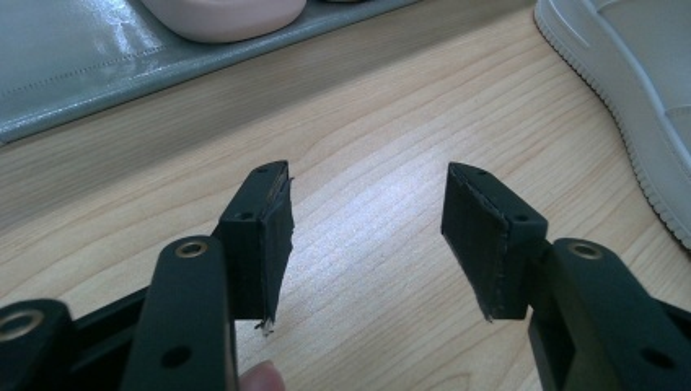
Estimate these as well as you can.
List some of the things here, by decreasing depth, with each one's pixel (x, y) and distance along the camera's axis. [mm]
- white shoe: [634, 54], 208 mm
- gray plastic tray: [62, 61], 185 mm

